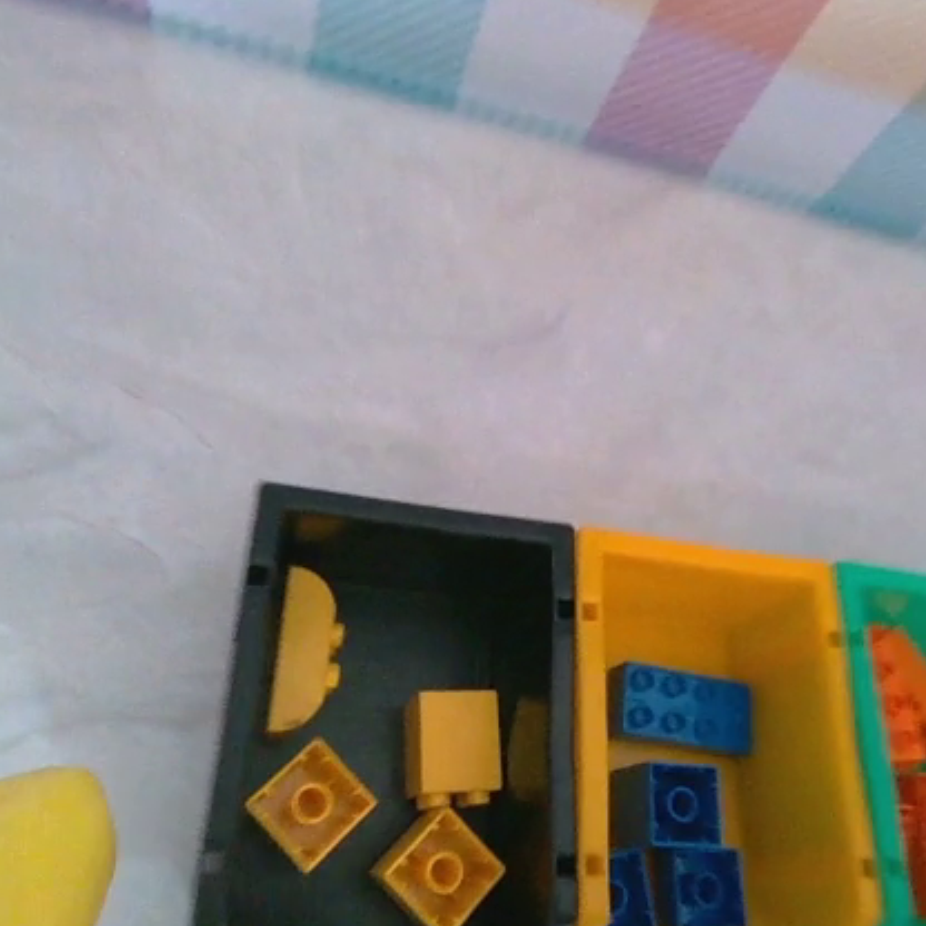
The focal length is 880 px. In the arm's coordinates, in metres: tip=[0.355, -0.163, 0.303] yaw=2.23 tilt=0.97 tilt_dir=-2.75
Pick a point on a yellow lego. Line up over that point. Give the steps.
Yellow lego: pixel (441, 869)
Going straight down, the gripper lands at: (268, 889)
Error right in the picture ≈ 0.057 m
Error up in the picture ≈ 0.007 m
Picture right, in the arm's axes = (cos(yaw), sin(yaw)) = (cos(2.23), sin(2.23)) = (-0.612, 0.790)
Picture up, in the arm's axes = (-sin(yaw), cos(yaw)) = (-0.790, -0.612)
Move = error right × picture right + error up × picture up = 0.057 × (-0.612, 0.790) + 0.007 × (-0.790, -0.612) = (-0.040, 0.041) m
Goal = tip + move = (0.355, -0.163) + (-0.040, 0.041) = (0.315, -0.122) m
Length of the move = √((-0.040)² + 0.041²) = 0.057 m
Already lined up (within 0.02 m)? 0.057 ≥ 0.02, so no
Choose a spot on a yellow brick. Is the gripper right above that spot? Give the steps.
Yellow brick: pixel (450, 724)
Going straight down, the gripper lands at: (268, 889)
Error right in the picture ≈ 0.058 m
Error up in the picture ≈ 0.059 m
Picture right, in the arm's axes = (cos(yaw), sin(yaw)) = (cos(2.23), sin(2.23)) = (-0.612, 0.790)
Picture up, in the arm's axes = (-sin(yaw), cos(yaw)) = (-0.790, -0.612)
Move = error right × picture right + error up × picture up = 0.058 × (-0.612, 0.790) + 0.059 × (-0.790, -0.612) = (-0.082, 0.010) m
Goal = tip + move = (0.355, -0.163) + (-0.082, 0.010) = (0.273, -0.153) m
Length of the move = √((-0.082)² + 0.010²) = 0.083 m
Lined up (within 0.02 m)? 0.083 ≥ 0.02, so no
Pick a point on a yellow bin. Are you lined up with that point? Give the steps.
Yellow bin: pixel (746, 617)
Going straight down, the gripper lands at: (268, 889)
Error right in the picture ≈ 0.198 m
Error up in the picture ≈ 0.117 m
Picture right, in the arm's axes = (cos(yaw), sin(yaw)) = (cos(2.23), sin(2.23)) = (-0.612, 0.790)
Picture up, in the arm's axes = (-sin(yaw), cos(yaw)) = (-0.790, -0.612)
Move = error right × picture right + error up × picture up = 0.198 × (-0.612, 0.790) + 0.117 × (-0.790, -0.612) = (-0.214, 0.085) m
Goal = tip + move = (0.355, -0.163) + (-0.214, 0.085) = (0.141, -0.078) m
Length of the move = √((-0.214)² + 0.085²) = 0.230 m
Lined up (within 0.02 m)? 0.230 ≥ 0.02, so no
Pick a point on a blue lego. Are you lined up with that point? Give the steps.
Blue lego: pixel (657, 702)
Going straight down, the gripper lands at: (268, 889)
Error right in the picture ≈ 0.155 m
Error up in the picture ≈ 0.077 m
Picture right, in the arm's axes = (cos(yaw), sin(yaw)) = (cos(2.23), sin(2.23)) = (-0.612, 0.790)
Picture up, in the arm's axes = (-sin(yaw), cos(yaw)) = (-0.790, -0.612)
Move = error right × picture right + error up × picture up = 0.155 × (-0.612, 0.790) + 0.077 × (-0.790, -0.612) = (-0.156, 0.075) m
Goal = tip + move = (0.355, -0.163) + (-0.156, 0.075) = (0.199, -0.088) m
Length of the move = √((-0.156)² + 0.075²) = 0.173 m
Lined up (within 0.02 m)? 0.173 ≥ 0.02, so no
